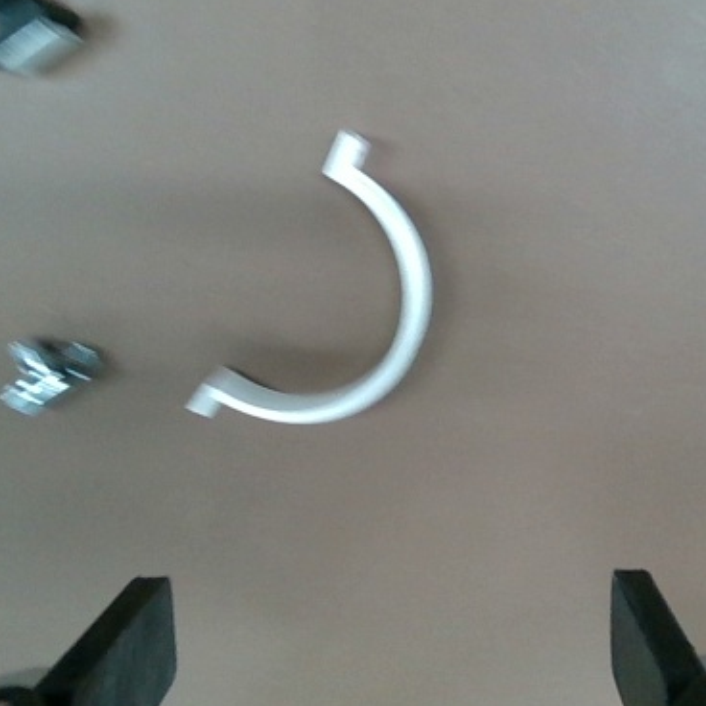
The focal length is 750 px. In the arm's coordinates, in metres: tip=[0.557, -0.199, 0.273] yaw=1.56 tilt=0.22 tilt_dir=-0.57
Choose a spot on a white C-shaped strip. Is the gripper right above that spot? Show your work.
White C-shaped strip: at (227, 388)
Going straight down, the gripper lands at: (480, 287)
Gap right in the picture ~ -0.153 m
Gap up in the picture ~ -0.062 m
Picture right, in the arm's axes = (cos(yaw), sin(yaw)) = (cos(1.56), sin(1.56)) = (0.011, 1.000)
Picture up, in the arm's axes = (-sin(yaw), cos(yaw)) = (-1.000, 0.011)
Move = gap right * picture right + gap up * picture up = -0.153 * (0.011, 1.000) + (-0.062) * (-1.000, 0.011) = (0.060, -0.154) m
Goal = tip + move = (0.557, -0.199) + (0.060, -0.154) = (0.617, -0.353) m
Distance to move = sqrt(0.060**2 + (-0.154)**2) = 0.165 m
Lined up (within 0.02 m)? 0.165 >= 0.02, so no
